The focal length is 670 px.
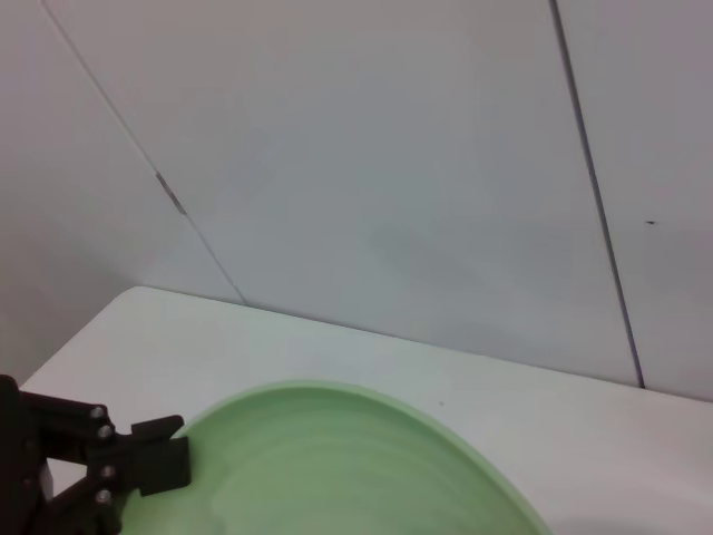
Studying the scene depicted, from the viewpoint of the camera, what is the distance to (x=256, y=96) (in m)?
0.444

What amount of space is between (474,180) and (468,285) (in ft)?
0.317

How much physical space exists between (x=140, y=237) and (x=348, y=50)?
16.60 inches

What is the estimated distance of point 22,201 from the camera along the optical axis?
826mm

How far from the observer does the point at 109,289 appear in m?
0.876

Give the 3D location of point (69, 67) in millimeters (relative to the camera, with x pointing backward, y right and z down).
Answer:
(-551, -238, -163)

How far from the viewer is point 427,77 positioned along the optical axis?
1.164 feet

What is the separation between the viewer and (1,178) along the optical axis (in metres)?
0.814

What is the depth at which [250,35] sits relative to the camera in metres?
0.407

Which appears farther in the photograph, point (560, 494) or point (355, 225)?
point (355, 225)

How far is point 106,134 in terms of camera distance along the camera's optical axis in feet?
1.954

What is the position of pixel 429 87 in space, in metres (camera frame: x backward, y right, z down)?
(-0.359, 0.035, -0.096)

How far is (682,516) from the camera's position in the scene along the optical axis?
36.7cm

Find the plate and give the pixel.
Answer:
(335, 469)

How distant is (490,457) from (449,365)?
0.092m

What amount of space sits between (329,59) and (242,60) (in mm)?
72

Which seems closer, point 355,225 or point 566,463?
point 566,463

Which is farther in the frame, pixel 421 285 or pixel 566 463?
pixel 421 285
